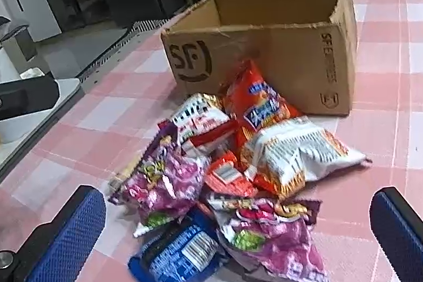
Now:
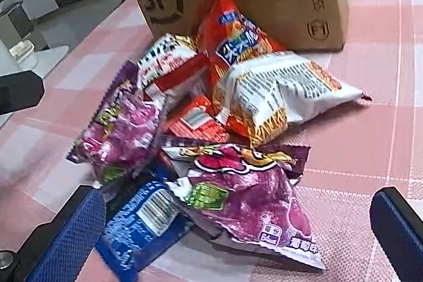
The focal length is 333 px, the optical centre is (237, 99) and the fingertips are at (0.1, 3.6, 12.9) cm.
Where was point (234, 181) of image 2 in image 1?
[269, 230]
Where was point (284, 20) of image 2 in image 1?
[301, 89]
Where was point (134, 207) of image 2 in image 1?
[178, 247]
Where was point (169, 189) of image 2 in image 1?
[213, 233]
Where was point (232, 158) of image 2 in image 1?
[266, 211]
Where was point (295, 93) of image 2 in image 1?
[312, 158]
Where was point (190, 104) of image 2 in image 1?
[219, 159]
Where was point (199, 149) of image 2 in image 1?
[239, 203]
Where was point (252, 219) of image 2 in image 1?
[280, 258]
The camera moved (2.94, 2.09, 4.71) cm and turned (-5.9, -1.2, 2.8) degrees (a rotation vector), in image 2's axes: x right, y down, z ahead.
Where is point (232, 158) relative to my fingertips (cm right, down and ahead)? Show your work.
Match in image 1: (266, 211)
Lens distortion: small
Without the rotation = (266, 211) rotated by (5.9, 1.2, -2.8) degrees = (277, 173)
Disparity in x = 277 − 232 = 45 px
Pixels from centre = 277 − 237 = 40 px
Depth = (focal length × move right − pixels from centre × move ahead) ÷ disparity = (333 × 2.94 − 40 × 4.71) ÷ 45 = (979.02 − 188.4) ÷ 45 = 790.62 ÷ 45 = 17.6 cm
Right of the camera = (x − centre x) × depth ÷ focal length = (232 − 237) × 17.6 ÷ 333 = -0.3 cm
Down from the camera = (y − centre y) × depth ÷ focal length = (158 − 99) × 17.6 ÷ 333 = 3.1 cm
From the fingertips = (right, down, depth) − fingertips = (-0.3, 3.1, 17.6) − (0.1, 3.6, 12.9) = (-0.4, -0.5, 4.7) cm
Would closing now pinch that exact spot? no
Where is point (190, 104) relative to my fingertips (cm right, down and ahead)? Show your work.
Match in image 1: (219, 159)
Lens distortion: small
Without the rotation = (219, 159) rotated by (5.9, 1.2, -2.8) degrees = (228, 125)
Disparity in x = 228 − 190 = 38 px
Pixels from centre = 228 − 237 = -9 px
Depth = (focal length × move right − pixels from centre × move ahead) ÷ disparity = (333 × 2.94 − (-9) × 4.71) ÷ 38 = (979.02 − (-42.39)) ÷ 38 = 1021.41 ÷ 38 = 26.9 cm
Right of the camera = (x − centre x) × depth ÷ focal length = (190 − 237) × 26.9 ÷ 333 = -3.8 cm
Down from the camera = (y − centre y) × depth ÷ focal length = (104 − 99) × 26.9 ÷ 333 = 0.4 cm
From the fingertips = (right, down, depth) − fingertips = (-3.8, 0.4, 26.9) − (0.1, 3.6, 12.9) = (-3.9, -3.2, 14.0) cm
Would closing now pinch that exact spot? no
